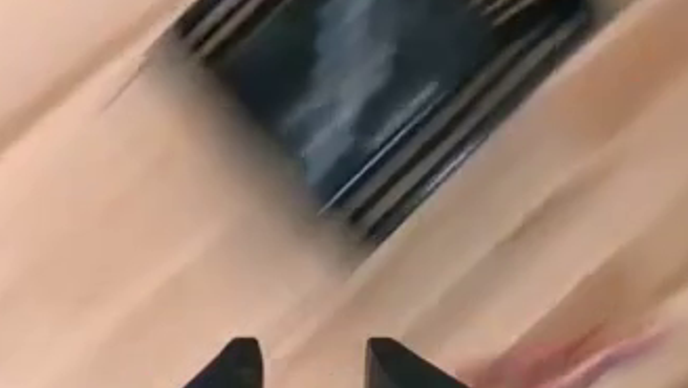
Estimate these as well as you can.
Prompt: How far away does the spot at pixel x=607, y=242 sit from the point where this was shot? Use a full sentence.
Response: The distance between the lens and the spot at pixel x=607, y=242 is 0.354 metres.

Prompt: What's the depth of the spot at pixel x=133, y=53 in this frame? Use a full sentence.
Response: The spot at pixel x=133, y=53 lies at roughly 0.292 metres from the camera.

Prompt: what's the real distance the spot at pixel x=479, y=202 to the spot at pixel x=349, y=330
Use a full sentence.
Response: The distance separating the spot at pixel x=479, y=202 and the spot at pixel x=349, y=330 is roughly 0.087 metres.

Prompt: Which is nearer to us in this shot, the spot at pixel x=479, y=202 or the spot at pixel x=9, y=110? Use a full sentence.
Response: In this photo, of the spot at pixel x=479, y=202 and the spot at pixel x=9, y=110, the one closer to the camera is the spot at pixel x=9, y=110.

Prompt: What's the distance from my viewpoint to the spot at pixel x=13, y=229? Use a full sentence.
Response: The scene depth at the spot at pixel x=13, y=229 is 0.277 metres.

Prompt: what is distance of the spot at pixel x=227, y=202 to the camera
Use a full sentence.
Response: In camera coordinates, the spot at pixel x=227, y=202 has a depth of 0.302 metres.

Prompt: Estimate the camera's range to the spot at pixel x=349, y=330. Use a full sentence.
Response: From the lens, the spot at pixel x=349, y=330 is about 0.317 metres away.

